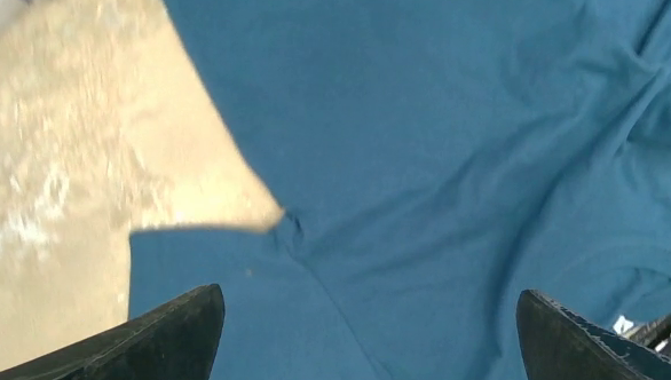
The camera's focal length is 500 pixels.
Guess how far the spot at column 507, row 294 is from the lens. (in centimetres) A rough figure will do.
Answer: 36 centimetres
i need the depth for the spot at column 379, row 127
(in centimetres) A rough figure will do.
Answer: 34 centimetres
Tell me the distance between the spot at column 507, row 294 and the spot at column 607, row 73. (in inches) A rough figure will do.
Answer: 7 inches
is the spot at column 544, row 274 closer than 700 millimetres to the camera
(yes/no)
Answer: yes
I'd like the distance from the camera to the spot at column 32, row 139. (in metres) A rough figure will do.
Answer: 0.33 metres
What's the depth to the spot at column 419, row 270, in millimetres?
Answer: 360 millimetres
